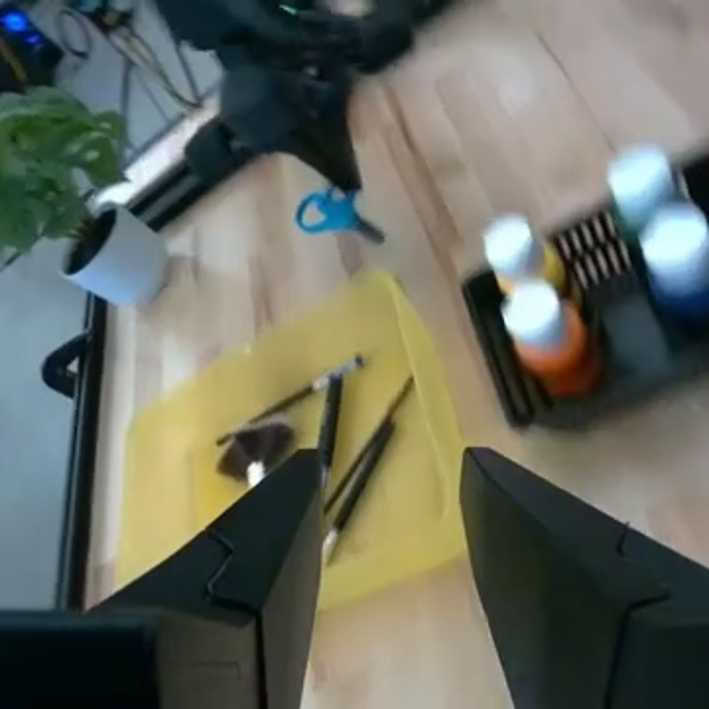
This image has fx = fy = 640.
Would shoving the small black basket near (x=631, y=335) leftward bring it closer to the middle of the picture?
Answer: yes
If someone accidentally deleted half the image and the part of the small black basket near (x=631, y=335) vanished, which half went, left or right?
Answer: right
